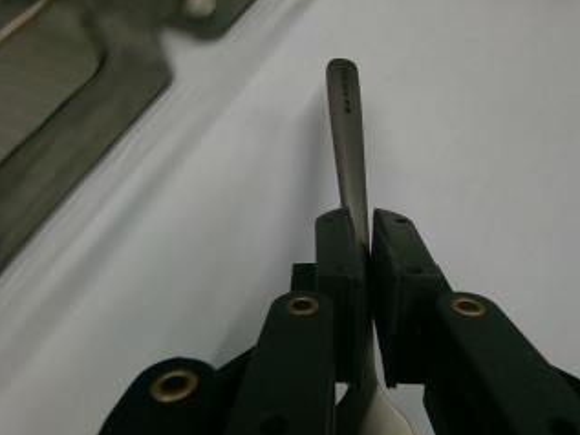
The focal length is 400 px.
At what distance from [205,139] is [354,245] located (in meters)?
0.12

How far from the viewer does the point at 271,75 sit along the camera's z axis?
0.655 feet

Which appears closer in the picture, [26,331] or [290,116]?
[26,331]

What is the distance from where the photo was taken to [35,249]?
0.528 feet

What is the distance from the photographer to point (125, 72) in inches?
6.77

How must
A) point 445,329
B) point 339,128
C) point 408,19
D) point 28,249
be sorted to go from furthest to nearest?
point 408,19
point 28,249
point 339,128
point 445,329

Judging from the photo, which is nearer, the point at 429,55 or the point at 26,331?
the point at 26,331

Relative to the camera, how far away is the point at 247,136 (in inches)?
7.16

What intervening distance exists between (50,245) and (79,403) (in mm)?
62

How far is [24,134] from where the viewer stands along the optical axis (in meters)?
0.14

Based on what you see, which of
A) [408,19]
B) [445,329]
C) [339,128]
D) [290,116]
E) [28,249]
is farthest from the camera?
[408,19]

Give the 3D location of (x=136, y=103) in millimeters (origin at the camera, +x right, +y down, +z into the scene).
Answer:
(-68, -51, 185)

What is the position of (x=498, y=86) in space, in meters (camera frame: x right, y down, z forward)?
(0.103, -0.065, 0.187)

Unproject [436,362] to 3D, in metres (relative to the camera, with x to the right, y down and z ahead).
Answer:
(0.027, 0.027, 0.071)

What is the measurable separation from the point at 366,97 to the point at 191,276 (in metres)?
0.12

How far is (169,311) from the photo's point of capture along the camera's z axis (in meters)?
0.14

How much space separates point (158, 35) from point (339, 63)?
0.08 metres

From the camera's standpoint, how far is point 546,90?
0.18 metres

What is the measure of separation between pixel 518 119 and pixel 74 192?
0.654ft

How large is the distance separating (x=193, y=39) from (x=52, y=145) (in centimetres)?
9.9

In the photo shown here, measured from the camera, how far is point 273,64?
0.667 feet

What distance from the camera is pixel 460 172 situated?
0.541ft

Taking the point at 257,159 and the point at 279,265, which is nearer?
the point at 279,265
